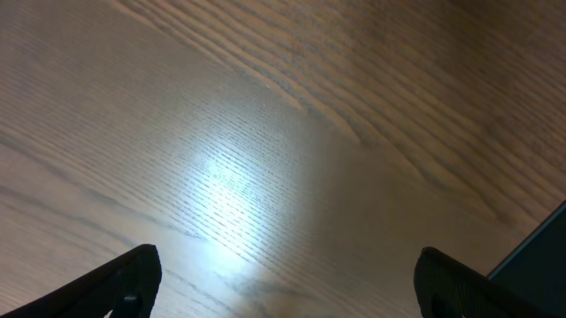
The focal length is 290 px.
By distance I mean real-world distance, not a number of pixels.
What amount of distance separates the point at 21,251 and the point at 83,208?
11.3 centimetres

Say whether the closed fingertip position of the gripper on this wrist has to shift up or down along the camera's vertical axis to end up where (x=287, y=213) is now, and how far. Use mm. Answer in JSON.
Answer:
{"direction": "down", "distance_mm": 24}

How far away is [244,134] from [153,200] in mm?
131

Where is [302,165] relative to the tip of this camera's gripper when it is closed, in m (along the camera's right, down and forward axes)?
(0.018, -0.027, 0.196)

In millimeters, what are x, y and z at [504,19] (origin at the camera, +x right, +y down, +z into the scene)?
(185, -118, 240)

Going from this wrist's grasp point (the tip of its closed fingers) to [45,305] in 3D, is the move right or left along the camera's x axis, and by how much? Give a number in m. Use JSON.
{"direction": "left", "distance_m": 0.047}

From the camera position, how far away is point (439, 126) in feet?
0.883

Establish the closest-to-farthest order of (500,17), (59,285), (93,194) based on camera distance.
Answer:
(500,17), (93,194), (59,285)

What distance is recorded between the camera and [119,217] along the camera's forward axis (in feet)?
1.075

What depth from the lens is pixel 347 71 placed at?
0.262 meters

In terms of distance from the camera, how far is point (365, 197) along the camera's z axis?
11.63 inches

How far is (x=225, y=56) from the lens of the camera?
26.8 cm

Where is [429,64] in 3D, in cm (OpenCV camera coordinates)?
(12.9, -8.4, 25.5)

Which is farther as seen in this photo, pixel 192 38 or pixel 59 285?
pixel 59 285

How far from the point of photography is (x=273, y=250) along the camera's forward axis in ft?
1.057

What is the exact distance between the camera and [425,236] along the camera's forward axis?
30.2 centimetres

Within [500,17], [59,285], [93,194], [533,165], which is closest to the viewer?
[500,17]

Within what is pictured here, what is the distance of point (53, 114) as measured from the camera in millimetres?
299

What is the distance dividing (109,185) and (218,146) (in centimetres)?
13.7

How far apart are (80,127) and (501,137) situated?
42.0cm

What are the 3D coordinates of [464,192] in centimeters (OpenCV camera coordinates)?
(18.0, 3.3, 28.5)

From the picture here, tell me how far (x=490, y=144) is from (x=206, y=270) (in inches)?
12.97

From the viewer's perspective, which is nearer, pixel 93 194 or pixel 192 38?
pixel 192 38

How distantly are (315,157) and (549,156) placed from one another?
0.723 ft

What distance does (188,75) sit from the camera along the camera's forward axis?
0.275m

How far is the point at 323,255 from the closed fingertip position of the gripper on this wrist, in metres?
0.240
